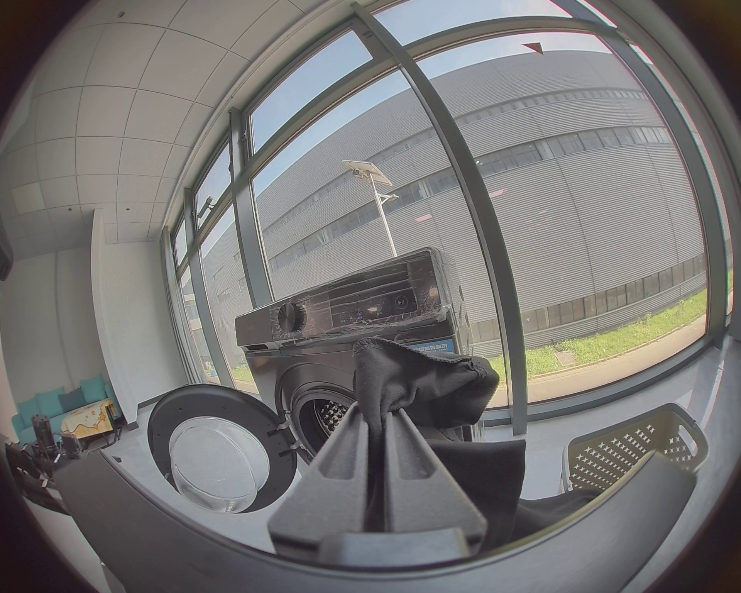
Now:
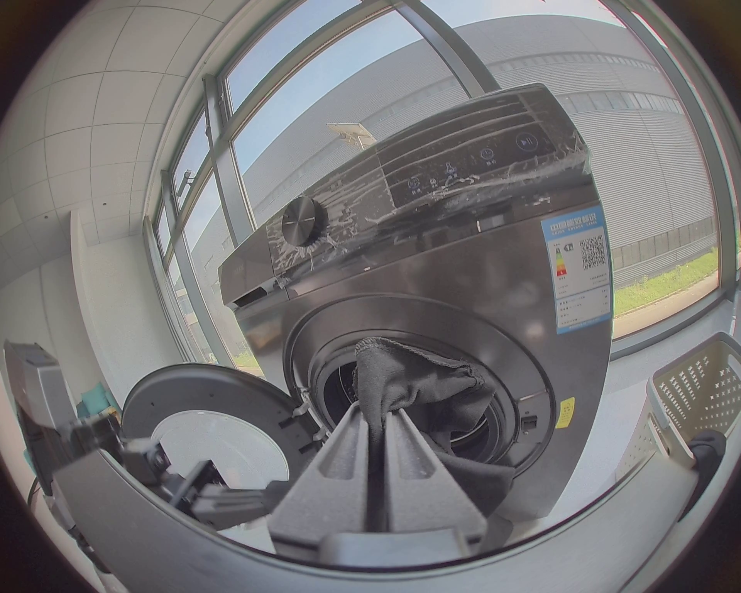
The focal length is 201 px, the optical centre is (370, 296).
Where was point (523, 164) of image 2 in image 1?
[396, 317]
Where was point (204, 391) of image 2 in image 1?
[219, 404]
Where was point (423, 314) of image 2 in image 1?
[350, 380]
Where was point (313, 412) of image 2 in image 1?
[292, 428]
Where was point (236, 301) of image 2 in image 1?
[247, 347]
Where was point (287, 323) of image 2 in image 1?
[281, 366]
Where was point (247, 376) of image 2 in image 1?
[248, 396]
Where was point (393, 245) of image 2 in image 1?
[333, 344]
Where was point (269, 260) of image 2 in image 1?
[270, 330]
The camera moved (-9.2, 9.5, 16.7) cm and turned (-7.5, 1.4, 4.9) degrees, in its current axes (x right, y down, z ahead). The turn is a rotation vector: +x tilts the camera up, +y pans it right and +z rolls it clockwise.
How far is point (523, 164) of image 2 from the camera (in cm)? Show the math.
Match in image 1: (396, 317)
Lens distortion: too large to triangulate
Depth ~ 11.8 cm
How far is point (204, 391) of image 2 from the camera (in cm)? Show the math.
Match in image 1: (219, 404)
Lens distortion: too large to triangulate
Depth ~ 26.8 cm
